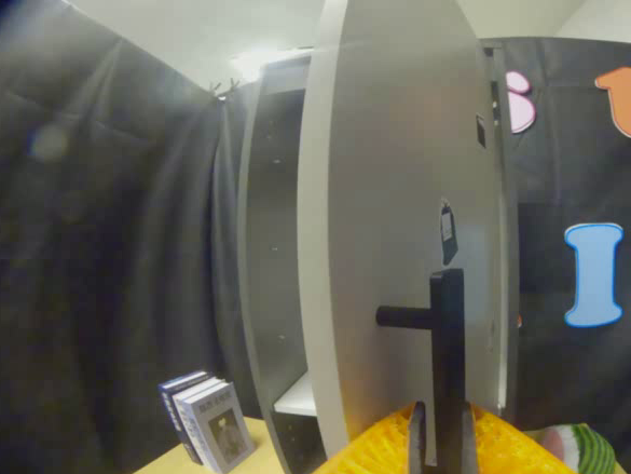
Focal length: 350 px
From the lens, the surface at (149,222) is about 0.99 meters away.
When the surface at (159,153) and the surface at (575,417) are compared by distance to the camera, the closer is the surface at (575,417).
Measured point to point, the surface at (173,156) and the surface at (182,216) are 0.23 meters apart.
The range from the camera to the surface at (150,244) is 0.99 meters.
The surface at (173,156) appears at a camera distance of 1.10 meters.
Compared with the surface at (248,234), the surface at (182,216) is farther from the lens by 0.62 meters.
